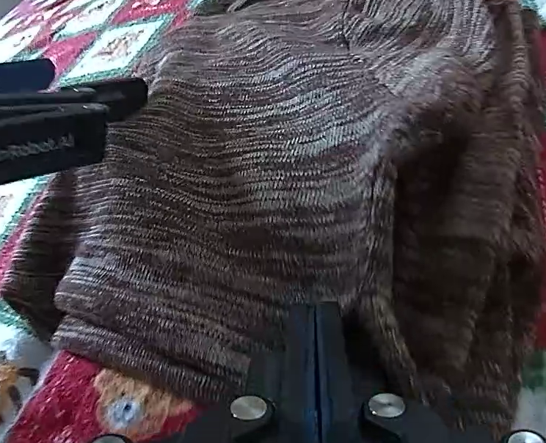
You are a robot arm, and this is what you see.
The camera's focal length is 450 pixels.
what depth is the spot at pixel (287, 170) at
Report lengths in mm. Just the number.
145
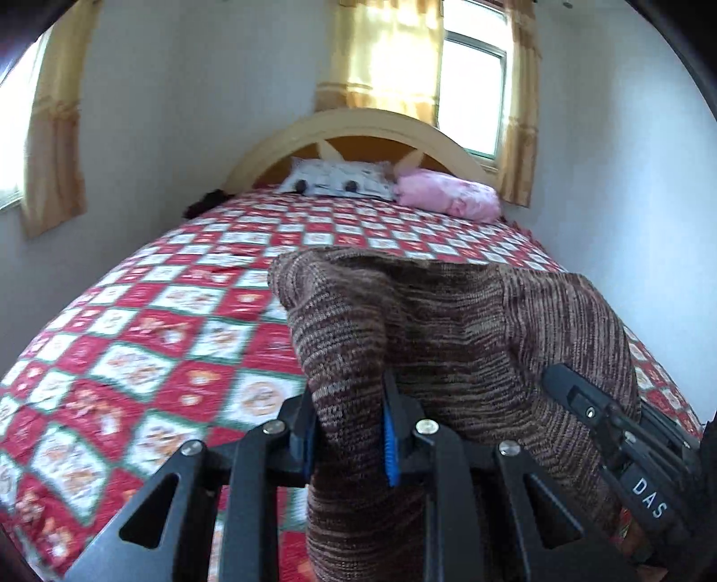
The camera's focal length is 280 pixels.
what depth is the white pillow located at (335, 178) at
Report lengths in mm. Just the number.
1343
